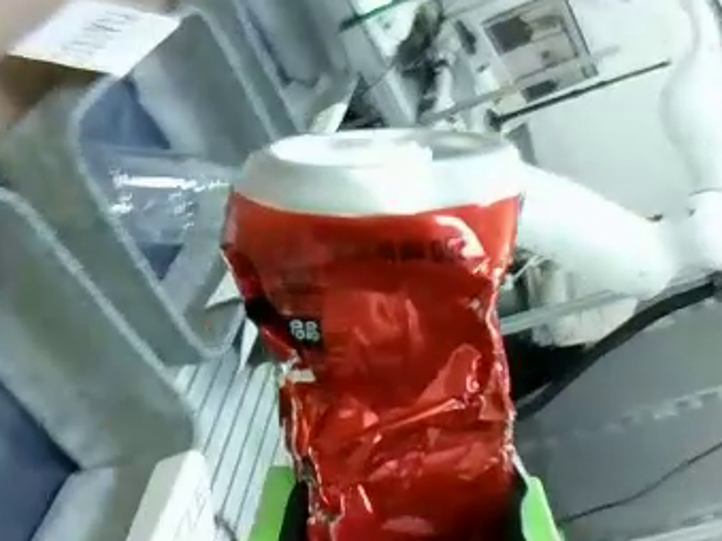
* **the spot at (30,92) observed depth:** 23.8 inches
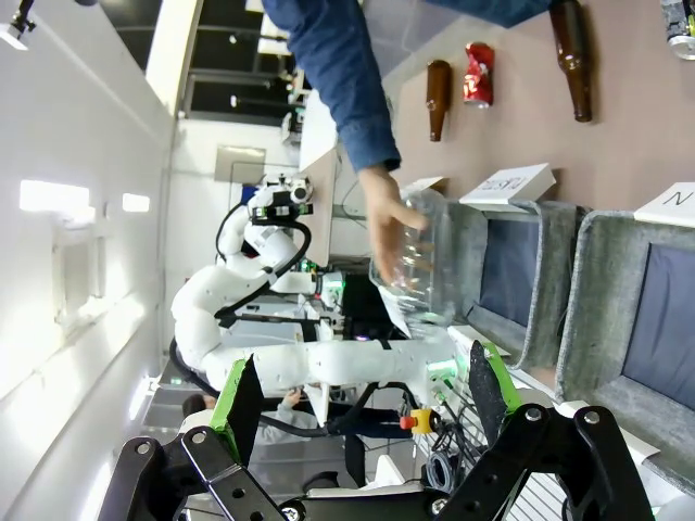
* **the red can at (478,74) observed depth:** 26.0 inches
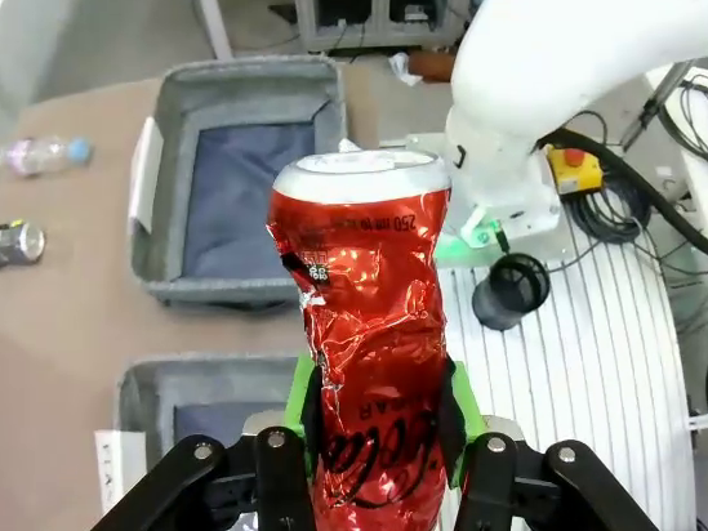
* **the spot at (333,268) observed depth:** 5.0 inches
